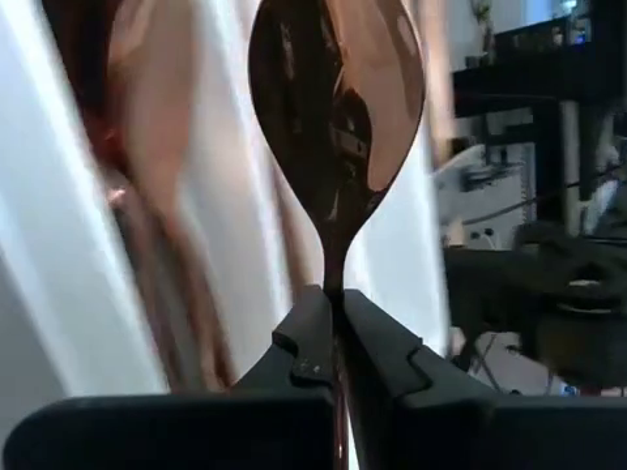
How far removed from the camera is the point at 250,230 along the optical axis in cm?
16.4

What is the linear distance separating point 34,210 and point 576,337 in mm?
288

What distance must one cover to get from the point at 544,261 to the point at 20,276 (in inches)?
11.14

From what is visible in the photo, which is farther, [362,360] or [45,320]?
[45,320]

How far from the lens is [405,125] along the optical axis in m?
0.089

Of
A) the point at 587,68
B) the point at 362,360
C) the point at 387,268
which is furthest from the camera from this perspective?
the point at 587,68

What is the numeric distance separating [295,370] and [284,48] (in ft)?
0.203

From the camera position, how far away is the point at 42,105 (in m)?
0.106

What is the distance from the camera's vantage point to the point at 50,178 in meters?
0.114

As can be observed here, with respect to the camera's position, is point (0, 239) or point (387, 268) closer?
point (0, 239)

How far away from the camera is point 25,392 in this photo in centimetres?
12.1

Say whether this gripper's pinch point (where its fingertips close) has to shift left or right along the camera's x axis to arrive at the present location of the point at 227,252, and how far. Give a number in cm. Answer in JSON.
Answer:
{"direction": "left", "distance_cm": 3.9}

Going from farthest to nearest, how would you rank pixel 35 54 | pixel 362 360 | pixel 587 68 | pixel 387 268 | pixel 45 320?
pixel 587 68
pixel 387 268
pixel 45 320
pixel 35 54
pixel 362 360

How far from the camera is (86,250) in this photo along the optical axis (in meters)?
0.122

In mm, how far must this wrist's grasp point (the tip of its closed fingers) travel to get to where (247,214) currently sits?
66

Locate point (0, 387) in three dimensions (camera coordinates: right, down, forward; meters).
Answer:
(-0.090, 0.044, 0.116)

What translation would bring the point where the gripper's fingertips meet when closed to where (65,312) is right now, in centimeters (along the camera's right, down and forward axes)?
(-8.3, 0.4, 1.8)

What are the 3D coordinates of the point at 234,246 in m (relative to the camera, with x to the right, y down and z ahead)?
(-0.031, 0.004, 0.165)

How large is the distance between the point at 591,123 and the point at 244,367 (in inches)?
29.34

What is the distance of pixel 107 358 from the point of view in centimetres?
13.4

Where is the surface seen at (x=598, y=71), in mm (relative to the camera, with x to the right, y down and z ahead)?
(444, -255, 674)

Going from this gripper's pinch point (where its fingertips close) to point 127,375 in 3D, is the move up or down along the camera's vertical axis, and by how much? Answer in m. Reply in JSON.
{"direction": "down", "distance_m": 0.026}

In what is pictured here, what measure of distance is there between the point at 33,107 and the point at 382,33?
0.089 metres

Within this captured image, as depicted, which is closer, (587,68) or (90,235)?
(90,235)

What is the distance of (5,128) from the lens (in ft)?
0.356

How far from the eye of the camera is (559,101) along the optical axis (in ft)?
2.354
